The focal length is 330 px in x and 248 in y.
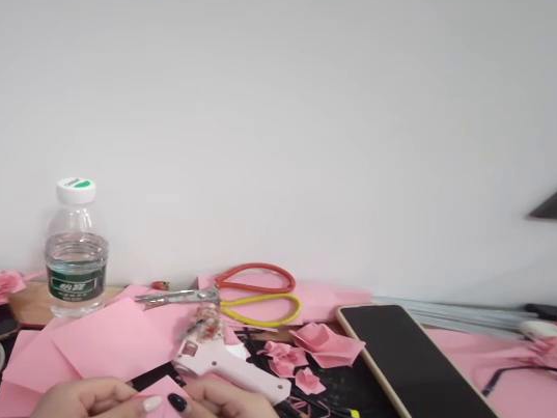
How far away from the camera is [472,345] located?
0.48 metres

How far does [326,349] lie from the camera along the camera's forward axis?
0.38 m

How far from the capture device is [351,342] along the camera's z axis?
39.4 centimetres

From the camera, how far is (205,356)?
0.31m

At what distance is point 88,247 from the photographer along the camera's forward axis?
0.895ft

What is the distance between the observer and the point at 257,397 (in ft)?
0.77

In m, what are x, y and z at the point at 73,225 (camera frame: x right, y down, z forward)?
(-0.174, 0.015, 0.249)

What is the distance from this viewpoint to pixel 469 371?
1.416ft

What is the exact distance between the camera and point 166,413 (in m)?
0.21

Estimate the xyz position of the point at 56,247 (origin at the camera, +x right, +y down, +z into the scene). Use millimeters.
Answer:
(-201, 45, 258)

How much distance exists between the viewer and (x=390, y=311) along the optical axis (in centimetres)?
45.4
